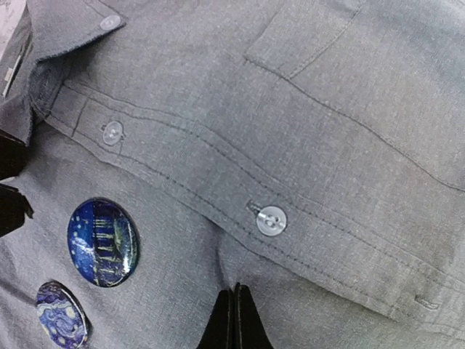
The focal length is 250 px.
Compared with the pale button at pixel (112, 21), is the white button at pixel (272, 219) further right or left in the photo?
A: left B: right
B
The pale button at pixel (112, 21) is the destination. Which way should the garment at pixel (315, 109) be pushed: left or right?
A: right B: left
B
Down or up in the picture: which way must the pale button at pixel (112, 21) go to end up at the garment at pixel (315, 109)?
A: up B: down
B
When the garment at pixel (315, 109) is moved to the white button at pixel (272, 219), is the motion up or down in the image?
A: down B: up
A
